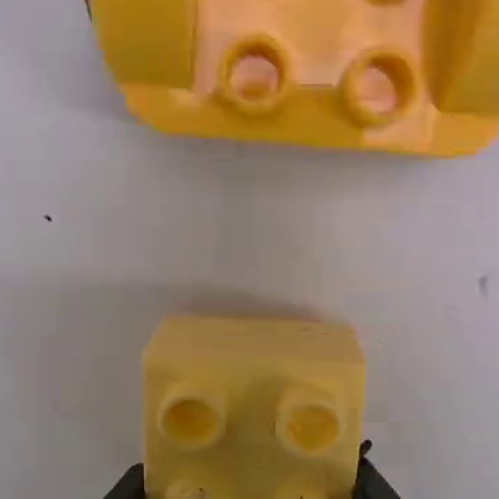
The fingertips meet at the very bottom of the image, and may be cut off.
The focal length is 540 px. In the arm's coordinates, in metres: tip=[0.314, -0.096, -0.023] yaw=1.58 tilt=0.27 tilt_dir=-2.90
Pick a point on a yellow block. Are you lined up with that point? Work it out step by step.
Yellow block: at (251, 443)
Where the gripper would land: (248, 490)
Offset right in the picture ≈ 0.001 m
Offset up in the picture ≈ 0.016 m
Picture right, in the arm's axes = (cos(yaw), sin(yaw)) = (cos(1.58), sin(1.58)) = (-0.009, 1.000)
Picture up, in the arm's axes = (-sin(yaw), cos(yaw)) = (-1.000, -0.009)
Move = offset right × picture right + offset up × picture up = 0.001 × (-0.009, 1.000) + 0.016 × (-1.000, -0.009) = (-0.016, 0.001) m
New position = tip + move = (0.314, -0.096) + (-0.016, 0.001) = (0.298, -0.095) m
Length of the move = √((-0.016)² + 0.001²) = 0.016 m
Lined up (within 0.02 m)? 0.016 < 0.02, so yes
